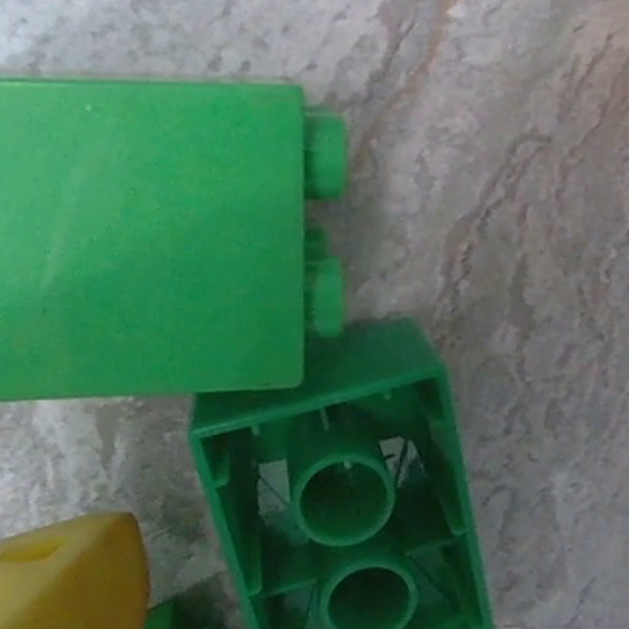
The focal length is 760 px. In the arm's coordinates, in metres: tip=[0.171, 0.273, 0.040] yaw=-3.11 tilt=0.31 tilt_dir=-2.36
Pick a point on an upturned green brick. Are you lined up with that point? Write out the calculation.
Upturned green brick: pixel (350, 546)
Spot straight below the gripper: (400, 519)
Gap right in the image ~ -0.006 m
Gap up in the image ~ -0.005 m
Image right, in the arm's axes = (cos(yaw), sin(yaw)) = (cos(-3.11), sin(-3.11)) = (-1.000, -0.032)
Image up, in the arm's axes = (-sin(yaw), cos(yaw)) = (0.032, -1.000)
Move = gap right * image right + gap up * image up = -0.006 * (-1.000, -0.032) + (-0.005) * (0.032, -1.000) = (0.006, 0.005) m
Target = tip + move = (0.171, 0.273) + (0.006, 0.005) = (0.177, 0.278) m
Length of the move = sqrt(0.006**2 + 0.005**2) = 0.008 m
Lined up (within 0.02 m)? 0.008 < 0.02, so yes
